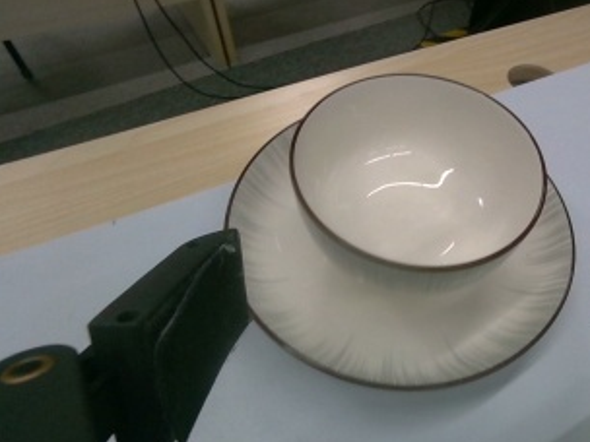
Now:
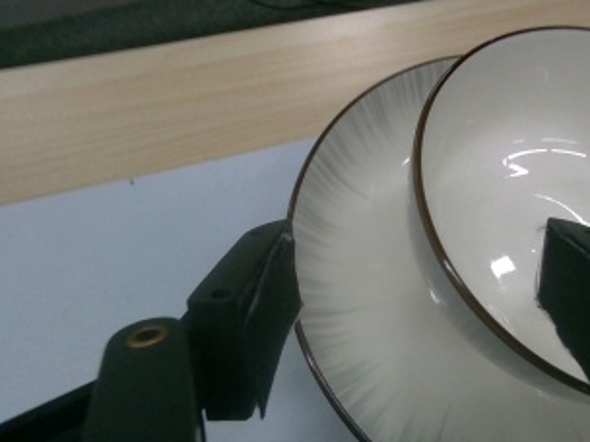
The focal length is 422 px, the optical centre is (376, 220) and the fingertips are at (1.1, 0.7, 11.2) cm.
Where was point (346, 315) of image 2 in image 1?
[279, 283]
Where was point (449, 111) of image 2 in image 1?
[311, 150]
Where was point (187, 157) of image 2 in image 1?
[155, 206]
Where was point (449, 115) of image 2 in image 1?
[312, 152]
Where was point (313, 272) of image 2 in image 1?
[253, 258]
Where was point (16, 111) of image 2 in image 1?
[17, 191]
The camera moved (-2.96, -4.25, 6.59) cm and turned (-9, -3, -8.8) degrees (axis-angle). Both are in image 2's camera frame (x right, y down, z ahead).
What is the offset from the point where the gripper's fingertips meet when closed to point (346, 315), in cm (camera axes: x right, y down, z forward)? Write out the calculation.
Match in image 1: (279, 283)
Lens distortion: small
Without the rotation = (279, 283) rotated by (9, 3, 8.8) degrees = (299, 203)
Parallax in y = 203 - 315 = -112 px
Pixels from centre = 203 - 220 = -17 px
Depth = (focal length × move down - pixels from centre × move ahead) / parallax = (422 × (-4.25) - (-17) × 6.59) / (-112) = (-1793.5 - (-112.03)) / (-112) = -1681.47 / (-112) = 15.0 cm
Right of the camera = (x - centre x) × depth / focal length = (346 - 376) × 15.0 / 422 = -1.1 cm
Down from the camera = (y - centre y) × depth / focal length = (315 - 220) × 15.0 / 422 = 3.4 cm
From the fingertips = (right, down, depth) - fingertips = (-1.1, 3.4, 15.0) - (1.1, 0.7, 11.2) = (-2.2, 2.7, 3.8) cm
Between the fingers? no
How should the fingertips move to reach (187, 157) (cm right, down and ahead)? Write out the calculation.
Match in image 1: (155, 206)
Lens distortion: small
Without the rotation = (155, 206) rotated by (9, 3, 8.8) degrees = (187, 108)
Parallax in y = 108 - 157 = -49 px
Pixels from centre = 108 - 220 = -112 px
Depth = (focal length × move down - pixels from centre × move ahead) / parallax = (422 × (-4.25) - (-112) × 6.59) / (-49) = (-1793.5 - (-738.08)) / (-49) = -1055.42 / (-49) = 21.5 cm
Right of the camera = (x - centre x) × depth / focal length = (187 - 376) × 21.5 / 422 = -9.6 cm
Down from the camera = (y - centre y) × depth / focal length = (157 - 220) × 21.5 / 422 = -3.2 cm
From the fingertips = (right, down, depth) - fingertips = (-9.6, -3.2, 21.5) - (1.1, 0.7, 11.2) = (-10.7, -3.9, 10.3) cm
Between the fingers? no
